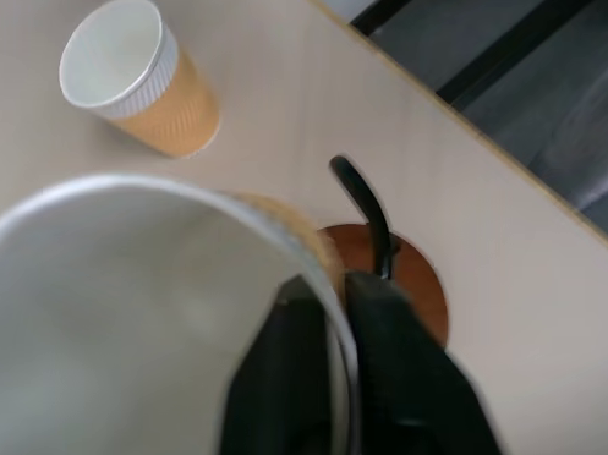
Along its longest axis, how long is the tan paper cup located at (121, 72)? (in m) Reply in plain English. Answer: It's about 0.101 m long.
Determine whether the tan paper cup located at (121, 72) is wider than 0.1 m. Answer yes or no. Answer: no
